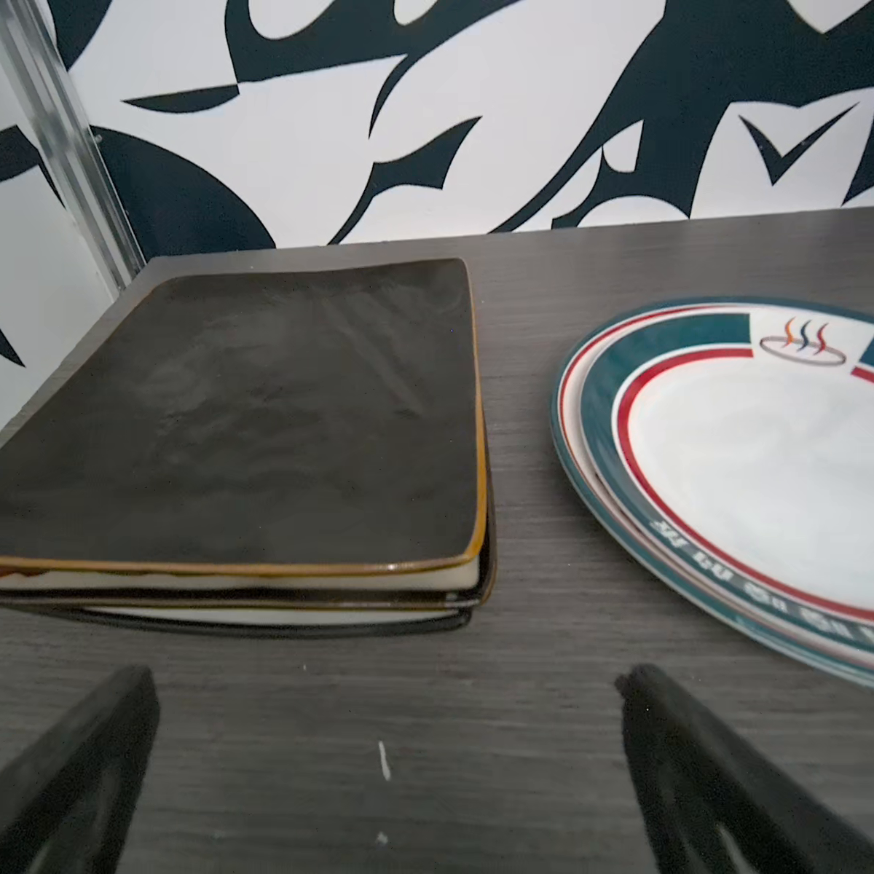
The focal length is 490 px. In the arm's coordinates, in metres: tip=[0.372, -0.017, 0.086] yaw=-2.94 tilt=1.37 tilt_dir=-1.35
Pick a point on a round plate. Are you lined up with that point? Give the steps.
Round plate: pixel (813, 462)
Spot straight below the gripper: (404, 826)
Gap right in the picture ≈ 0.183 m
Gap up in the picture ≈ 0.110 m
Picture right, in the arm's axes = (cos(yaw), sin(yaw)) = (cos(-2.94), sin(-2.94)) = (-0.980, -0.200)
Picture up, in the arm's axes = (-sin(yaw), cos(yaw)) = (0.200, -0.980)
Move = gap right × picture right + gap up × picture up = 0.183 × (-0.980, -0.200) + 0.110 × (0.200, -0.980) = (-0.157, -0.144) m
Target = tip + move = (0.372, -0.017) + (-0.157, -0.144) = (0.215, -0.161) m
Length of the move = √((-0.157)² + (-0.144)²) = 0.213 m
Lined up (within 0.02 m)? 0.213 ≥ 0.02, so no
